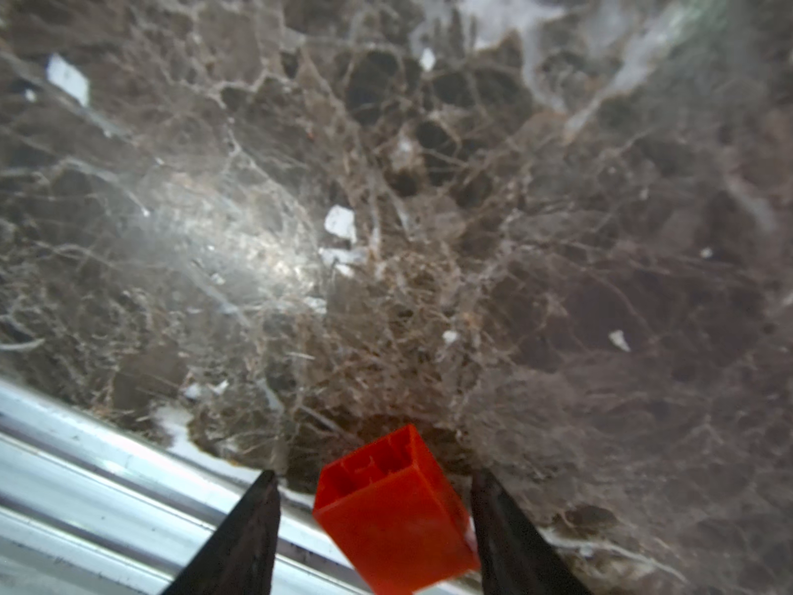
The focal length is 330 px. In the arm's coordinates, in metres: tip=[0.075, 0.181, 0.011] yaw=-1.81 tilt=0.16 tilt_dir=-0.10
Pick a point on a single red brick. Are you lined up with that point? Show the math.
Single red brick: pixel (396, 525)
Going straight down, the gripper lands at: (374, 488)
Error right in the picture ≈ 0.006 m
Error up in the picture ≈ -0.002 m
Picture right, in the arm's axes = (cos(yaw), sin(yaw)) = (cos(-1.81), sin(-1.81)) = (-0.237, -0.972)
Picture up, in the arm's axes = (-sin(yaw), cos(yaw)) = (0.972, -0.237)
Move = error right × picture right + error up × picture up = 0.006 × (-0.237, -0.972) + (-0.002) × (0.972, -0.237) = (-0.003, -0.005) m
New position = tip + move = (0.075, 0.181) + (-0.003, -0.005) = (0.072, 0.176) m
Length of the move = √((-0.003)² + (-0.005)²) = 0.006 m
Lined up (within 0.02 m)? 0.006 < 0.02, so yes
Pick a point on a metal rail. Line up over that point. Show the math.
Metal rail: pixel (56, 463)
Going straight down, the gripper lands at: (374, 488)
Error right in the picture ≈ -0.100 m
Error up in the picture ≈ -0.002 m
Picture right, in the arm's axes = (cos(yaw), sin(yaw)) = (cos(-1.81), sin(-1.81)) = (-0.237, -0.972)
Picture up, in the arm's axes = (-sin(yaw), cos(yaw)) = (0.972, -0.237)
Move = error right × picture right + error up × picture up = -0.100 × (-0.237, -0.972) + (-0.002) × (0.972, -0.237) = (0.022, 0.098) m
New position = tip + move = (0.075, 0.181) + (0.022, 0.098) = (0.097, 0.279) m
Length of the move = √(0.022² + 0.098²) = 0.100 m
Lined up already (within 0.02 m)? 0.100 ≥ 0.02, so no
